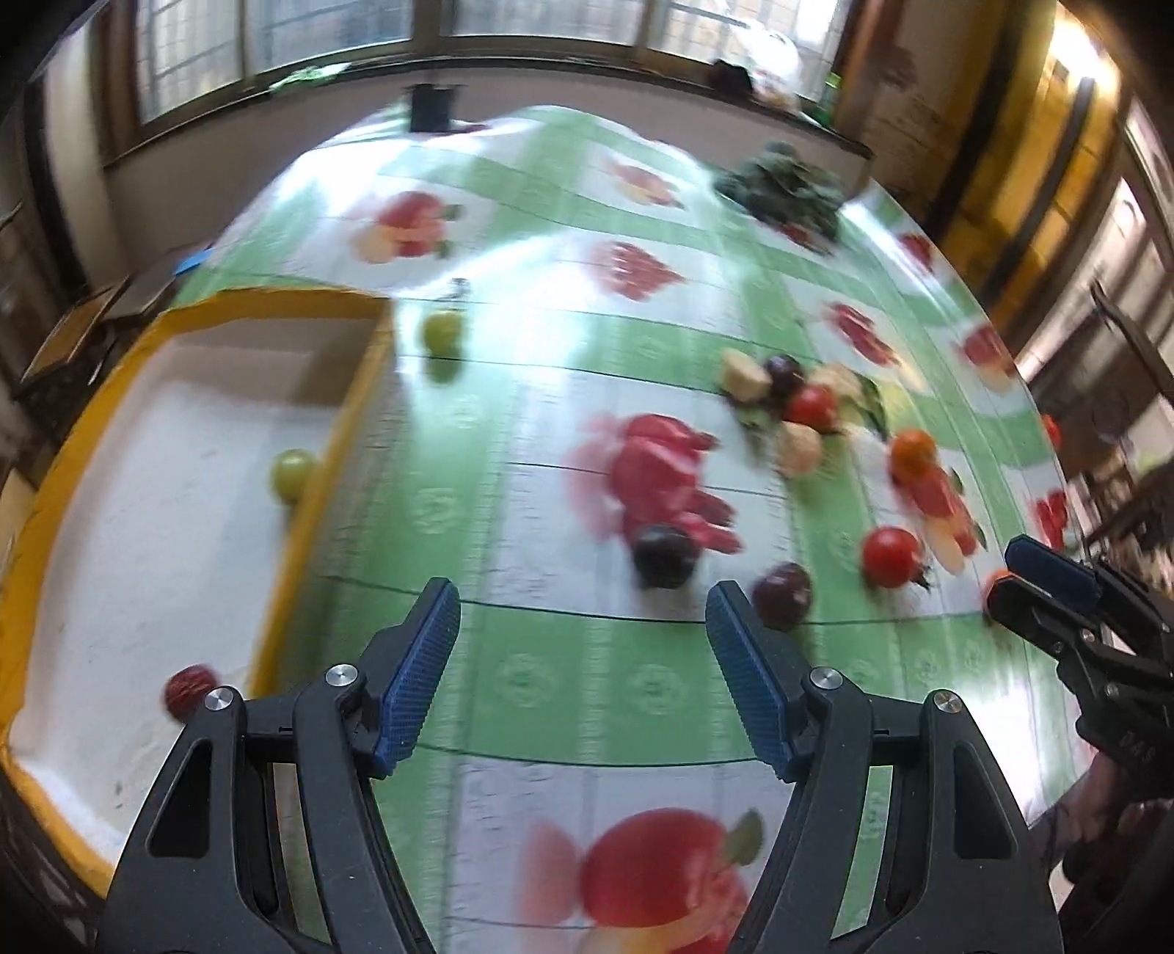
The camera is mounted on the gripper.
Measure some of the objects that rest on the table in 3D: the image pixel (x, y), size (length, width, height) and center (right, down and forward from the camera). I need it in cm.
dark purple round fruit: [664, 556]; [2.5, 2.0, 2.1]; [3.0, 3.3, 17.8] cm

